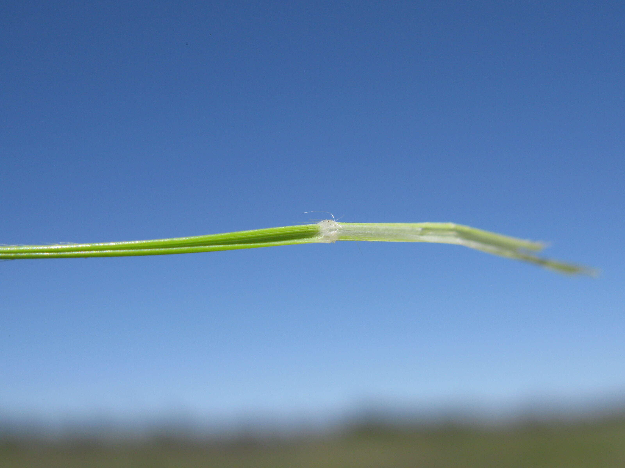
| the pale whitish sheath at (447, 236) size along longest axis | 1.1 inches |
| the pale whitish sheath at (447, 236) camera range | 2.0 inches |
